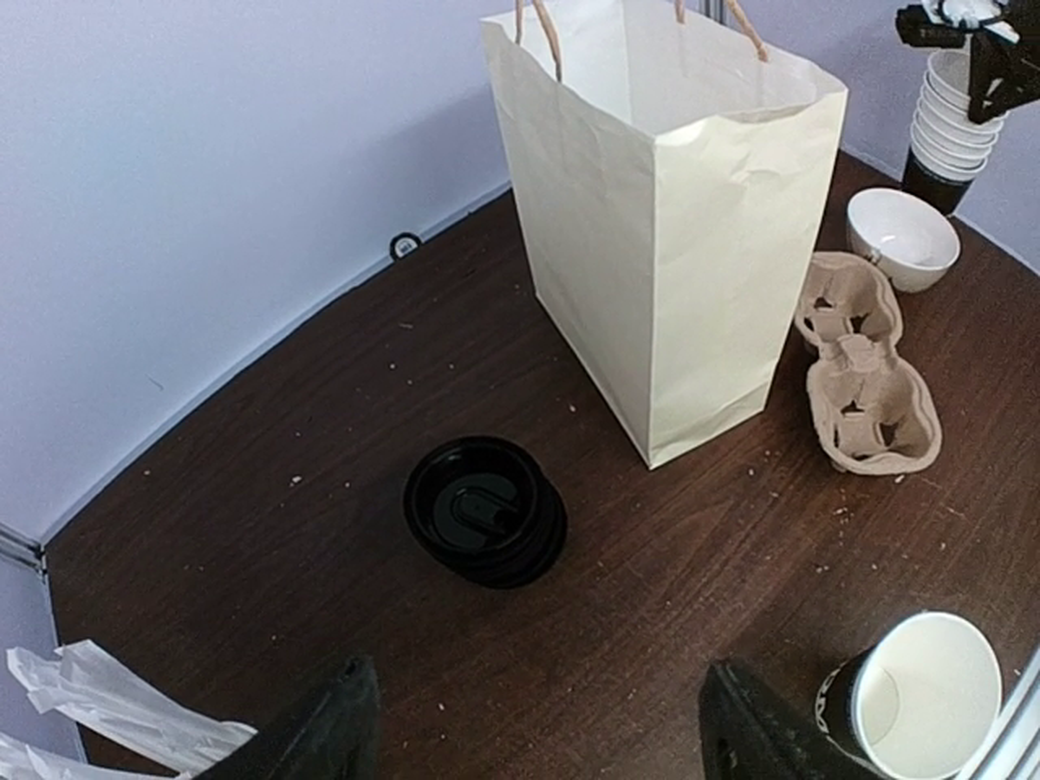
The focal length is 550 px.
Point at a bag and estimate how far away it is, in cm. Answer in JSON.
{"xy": [673, 155], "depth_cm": 18.9}
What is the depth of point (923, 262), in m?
0.44
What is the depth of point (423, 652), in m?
0.36
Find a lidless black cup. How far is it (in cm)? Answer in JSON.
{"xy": [485, 512], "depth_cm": 34.4}
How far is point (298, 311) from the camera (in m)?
0.59
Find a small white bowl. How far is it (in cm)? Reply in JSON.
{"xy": [897, 231], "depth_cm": 45.1}
